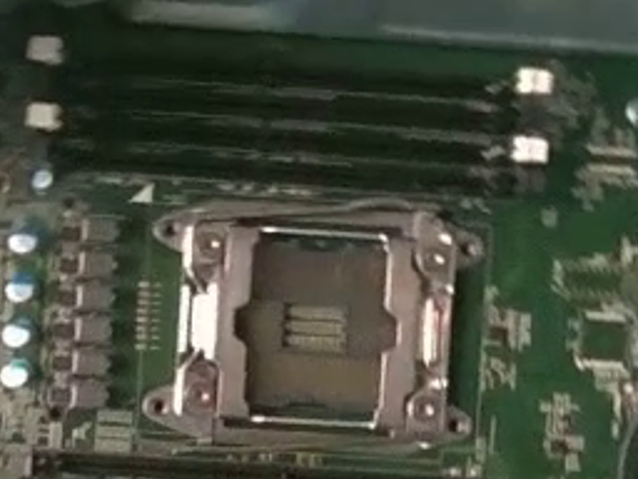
Input: distance camera point [387, 220]
(in centimetres)
Output: 32
Input: Tell me if point [444, 125] is nearer to the camera than 62 centimeters. Yes or no?
Output: Yes
Input: Estimate depth: point [143, 452]. (in centimetres)
Output: 31
Input: Point [66, 51] and point [387, 220]: distance, in centimetres?
Output: 11
